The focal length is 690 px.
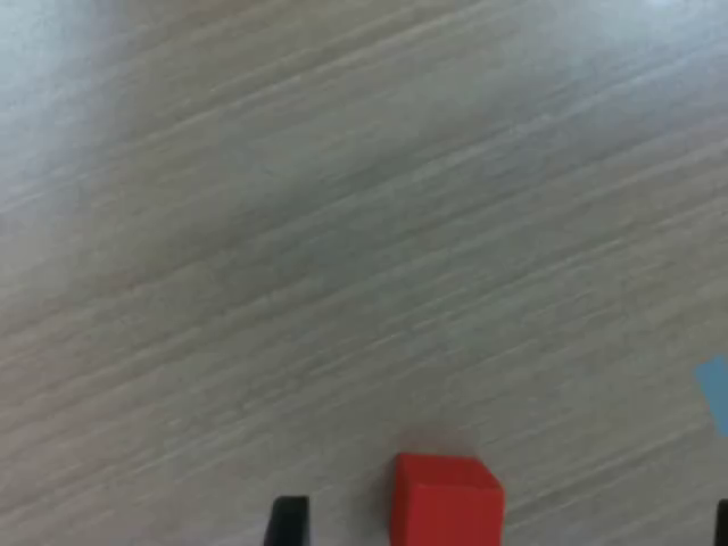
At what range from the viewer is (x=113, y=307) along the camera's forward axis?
0.641ft

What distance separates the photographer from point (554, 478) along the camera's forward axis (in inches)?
8.26

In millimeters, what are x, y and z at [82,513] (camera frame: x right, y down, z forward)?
(-79, 68, 199)

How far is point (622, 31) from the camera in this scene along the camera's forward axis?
20.2 cm

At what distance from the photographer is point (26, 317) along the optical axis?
0.636ft

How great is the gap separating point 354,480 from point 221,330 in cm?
5.9

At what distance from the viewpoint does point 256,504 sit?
0.20 metres

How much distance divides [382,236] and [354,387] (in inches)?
1.77

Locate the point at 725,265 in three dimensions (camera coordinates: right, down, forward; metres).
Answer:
(0.108, -0.003, 0.209)

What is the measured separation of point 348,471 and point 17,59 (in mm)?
146

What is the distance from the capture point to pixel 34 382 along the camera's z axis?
19.5cm

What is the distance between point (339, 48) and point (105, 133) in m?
0.07

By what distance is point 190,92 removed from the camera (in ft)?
0.63

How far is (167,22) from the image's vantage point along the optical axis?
0.19m

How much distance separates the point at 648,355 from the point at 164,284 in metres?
0.14

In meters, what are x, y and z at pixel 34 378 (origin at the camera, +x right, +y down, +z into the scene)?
(-0.091, 0.029, 0.195)

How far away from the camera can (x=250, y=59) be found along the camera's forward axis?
0.19 metres

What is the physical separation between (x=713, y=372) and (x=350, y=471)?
0.11 meters
